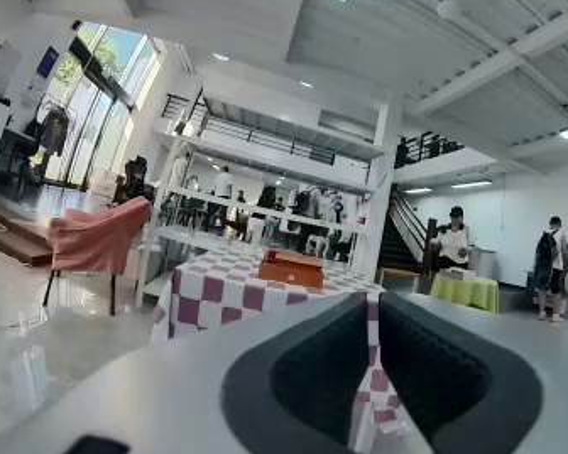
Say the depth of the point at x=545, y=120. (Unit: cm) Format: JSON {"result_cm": 199.5}
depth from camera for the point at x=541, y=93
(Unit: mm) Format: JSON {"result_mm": 1592}
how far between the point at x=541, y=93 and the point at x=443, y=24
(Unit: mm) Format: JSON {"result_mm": 1555}
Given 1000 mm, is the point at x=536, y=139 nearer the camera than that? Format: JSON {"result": false}
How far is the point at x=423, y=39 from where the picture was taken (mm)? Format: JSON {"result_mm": 1710}
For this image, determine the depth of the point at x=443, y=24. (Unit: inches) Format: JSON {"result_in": 56.3}
